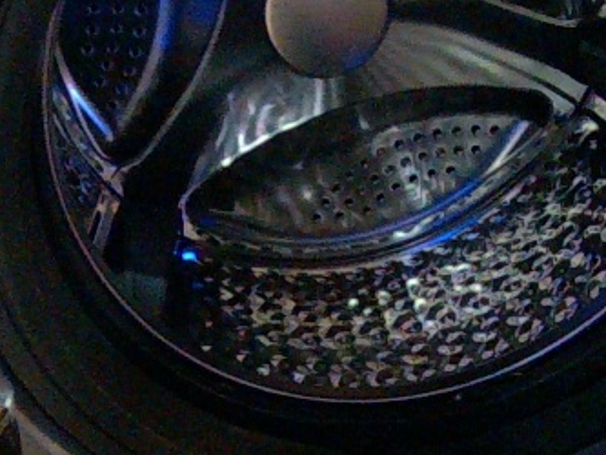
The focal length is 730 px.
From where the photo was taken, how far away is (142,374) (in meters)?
0.339

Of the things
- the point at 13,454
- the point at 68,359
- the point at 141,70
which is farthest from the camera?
the point at 141,70

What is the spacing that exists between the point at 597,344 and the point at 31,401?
291 mm

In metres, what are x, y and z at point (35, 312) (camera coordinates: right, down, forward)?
(-0.103, 0.032, 0.270)

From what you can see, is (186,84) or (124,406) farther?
(186,84)

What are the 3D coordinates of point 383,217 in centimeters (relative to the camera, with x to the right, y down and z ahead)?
(8.1, -0.9, 76.8)

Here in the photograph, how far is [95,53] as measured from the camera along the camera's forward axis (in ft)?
2.168

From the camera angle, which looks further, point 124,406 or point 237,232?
point 237,232

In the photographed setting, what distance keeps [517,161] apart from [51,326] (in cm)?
57.8

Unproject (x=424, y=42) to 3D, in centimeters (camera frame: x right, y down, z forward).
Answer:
(11.1, -16.9, 70.5)

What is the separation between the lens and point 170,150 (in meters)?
0.715

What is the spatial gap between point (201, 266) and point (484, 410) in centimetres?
36.9

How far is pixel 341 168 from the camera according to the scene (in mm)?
749

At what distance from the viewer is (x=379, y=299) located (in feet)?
2.214

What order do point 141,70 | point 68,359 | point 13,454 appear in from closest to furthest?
point 13,454, point 68,359, point 141,70

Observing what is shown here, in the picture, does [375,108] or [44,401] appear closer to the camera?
[44,401]

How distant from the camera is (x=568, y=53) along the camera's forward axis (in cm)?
71.6

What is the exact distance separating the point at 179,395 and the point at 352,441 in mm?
99

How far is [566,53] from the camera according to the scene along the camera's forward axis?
28.20 inches

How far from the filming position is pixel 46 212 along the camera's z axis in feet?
0.950

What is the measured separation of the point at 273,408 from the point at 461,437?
10.2 centimetres

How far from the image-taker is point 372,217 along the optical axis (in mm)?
767

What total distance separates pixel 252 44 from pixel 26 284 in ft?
1.510
